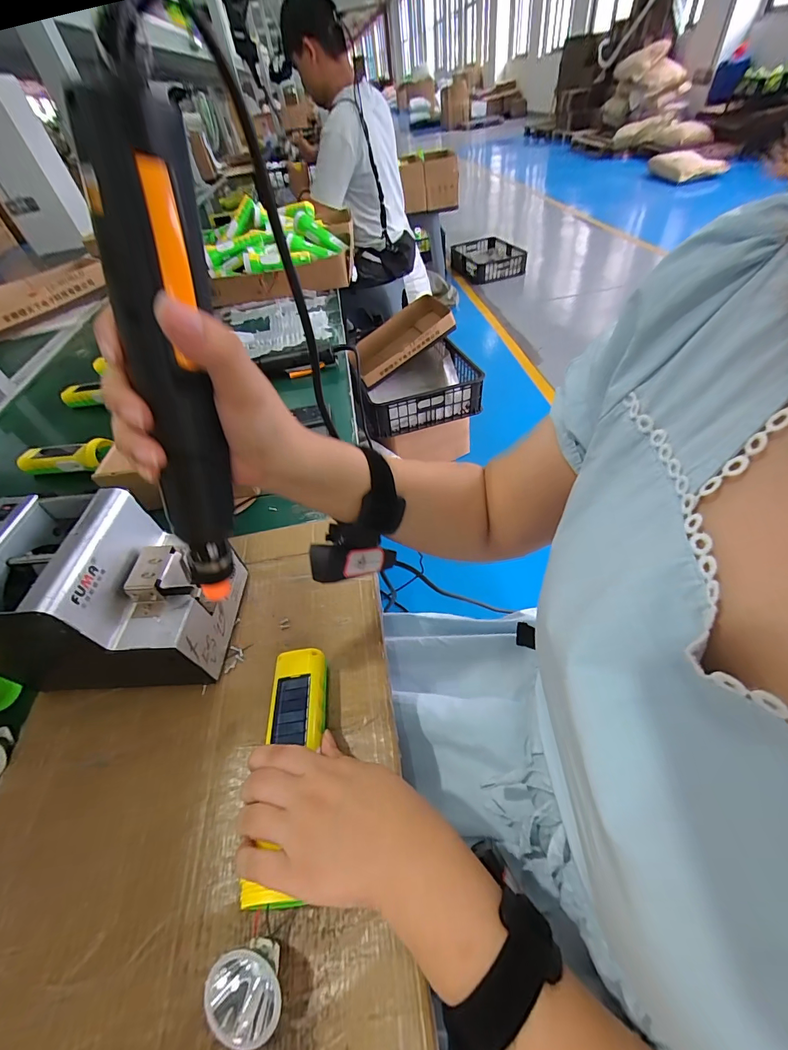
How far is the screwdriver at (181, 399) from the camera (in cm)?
19.9
